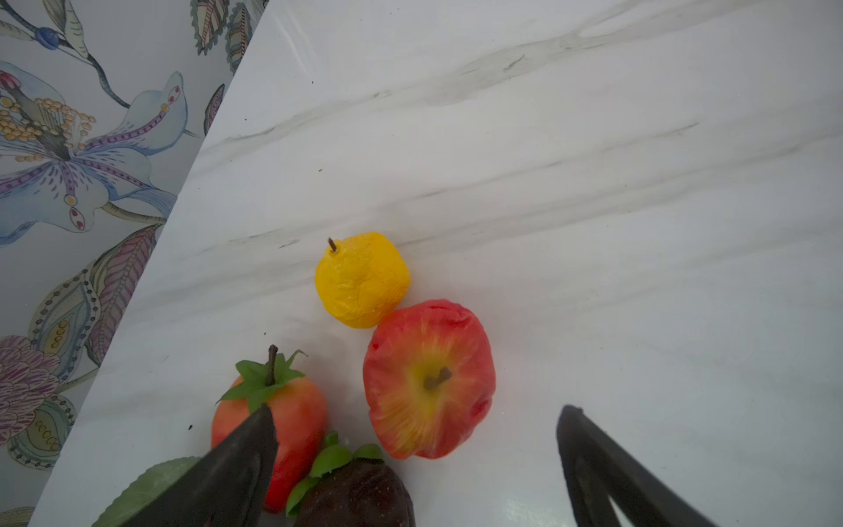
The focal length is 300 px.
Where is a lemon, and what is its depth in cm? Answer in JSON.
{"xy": [362, 281], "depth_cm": 16.1}
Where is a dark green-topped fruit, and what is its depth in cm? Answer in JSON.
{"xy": [355, 495], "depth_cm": 13.8}
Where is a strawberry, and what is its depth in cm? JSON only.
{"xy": [297, 410], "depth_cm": 15.7}
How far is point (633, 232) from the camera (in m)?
0.187
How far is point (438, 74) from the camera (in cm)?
24.8
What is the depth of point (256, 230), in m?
0.235
